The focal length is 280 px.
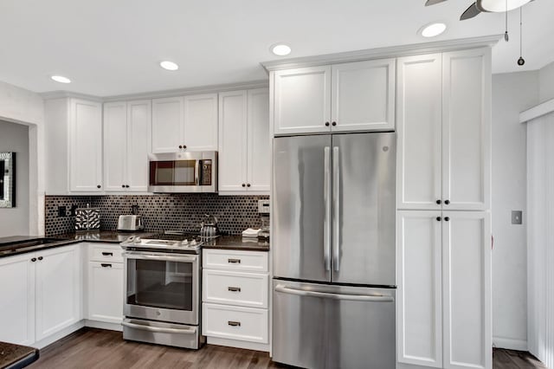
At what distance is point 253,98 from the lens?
2846mm

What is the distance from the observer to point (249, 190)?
2.87 m

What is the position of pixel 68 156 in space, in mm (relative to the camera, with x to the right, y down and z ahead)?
(-2293, -310, 3127)

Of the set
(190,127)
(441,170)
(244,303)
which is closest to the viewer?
(441,170)

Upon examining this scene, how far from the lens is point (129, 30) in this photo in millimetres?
1898

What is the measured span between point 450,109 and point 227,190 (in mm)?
2062

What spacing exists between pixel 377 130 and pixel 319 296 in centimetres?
135

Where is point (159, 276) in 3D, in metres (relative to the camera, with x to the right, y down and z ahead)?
(-1.10, 0.87, 2.67)

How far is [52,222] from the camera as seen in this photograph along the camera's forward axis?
127 inches

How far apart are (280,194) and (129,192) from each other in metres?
1.95

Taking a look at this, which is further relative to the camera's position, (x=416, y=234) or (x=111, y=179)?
(x=111, y=179)

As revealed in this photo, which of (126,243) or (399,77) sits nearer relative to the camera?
(399,77)

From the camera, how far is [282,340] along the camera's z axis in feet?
7.50

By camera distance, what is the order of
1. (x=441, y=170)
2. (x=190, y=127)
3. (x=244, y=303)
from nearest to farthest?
(x=441, y=170) < (x=244, y=303) < (x=190, y=127)

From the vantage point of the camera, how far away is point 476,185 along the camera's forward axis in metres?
2.03

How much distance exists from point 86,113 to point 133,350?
8.35 ft

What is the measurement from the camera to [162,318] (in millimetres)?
2631

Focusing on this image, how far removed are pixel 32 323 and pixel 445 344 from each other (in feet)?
11.0

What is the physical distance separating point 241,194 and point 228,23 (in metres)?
1.57

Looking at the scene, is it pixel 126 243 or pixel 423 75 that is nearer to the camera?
pixel 423 75

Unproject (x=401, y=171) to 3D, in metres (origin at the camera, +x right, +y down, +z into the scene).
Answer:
(0.93, -0.10, 2.13)

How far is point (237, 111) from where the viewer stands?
289 cm

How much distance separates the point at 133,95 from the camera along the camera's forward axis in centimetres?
319
